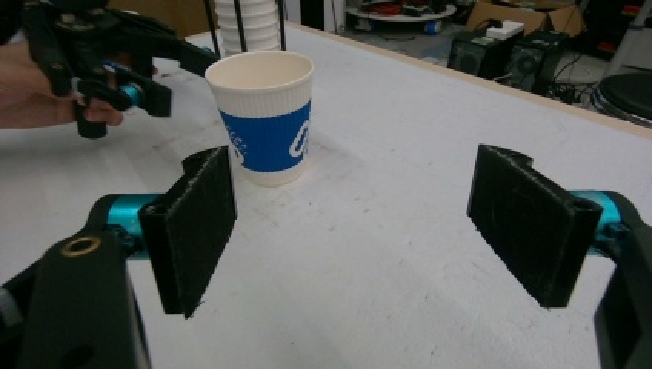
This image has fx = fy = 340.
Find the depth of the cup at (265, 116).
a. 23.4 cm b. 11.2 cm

a.

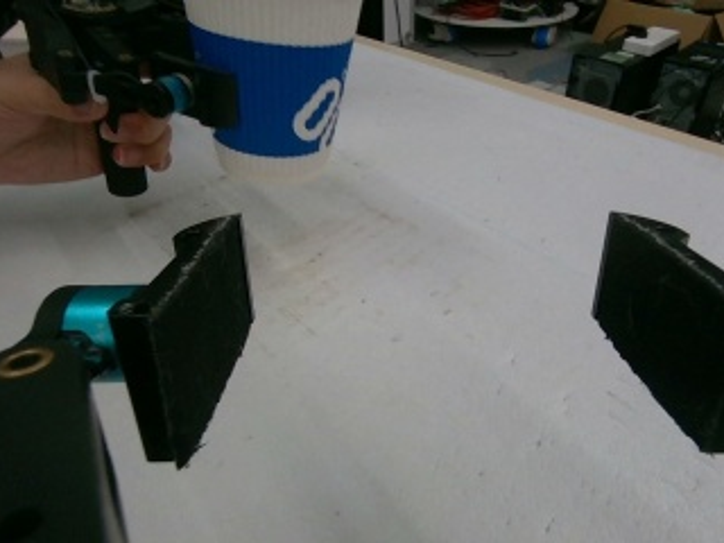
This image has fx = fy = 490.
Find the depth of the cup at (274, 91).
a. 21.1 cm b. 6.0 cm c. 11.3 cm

a.

